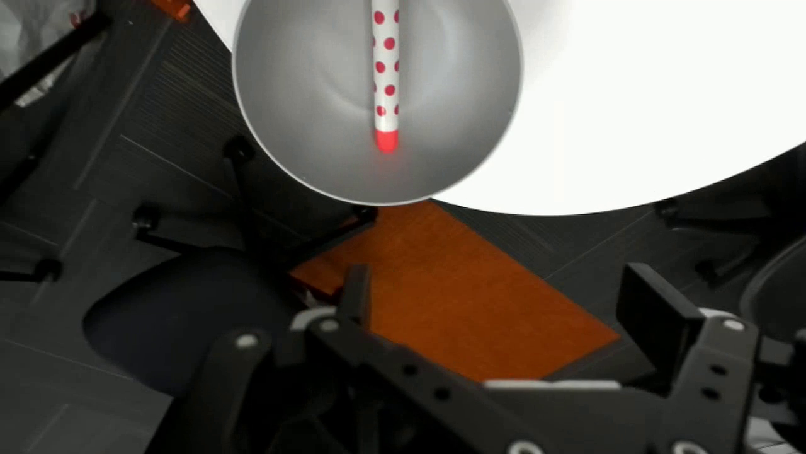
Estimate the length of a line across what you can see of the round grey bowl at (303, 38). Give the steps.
Physical size: about 17.0 cm
Opposite edges: (238, 102), (516, 102)
Apparent size = 516 - 238 = 278 px
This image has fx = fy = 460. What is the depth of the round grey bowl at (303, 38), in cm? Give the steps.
Distance = focal length * physical size / apparent size = 460 * 17.0 / 278 = 28.1 cm
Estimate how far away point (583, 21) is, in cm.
33.1
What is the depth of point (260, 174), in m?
1.273
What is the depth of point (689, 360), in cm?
9.4
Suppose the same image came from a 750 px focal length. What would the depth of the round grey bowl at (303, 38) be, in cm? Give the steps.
Distance = focal length * physical size / apparent size = 750 * 17.0 / 278 = 45.9 cm
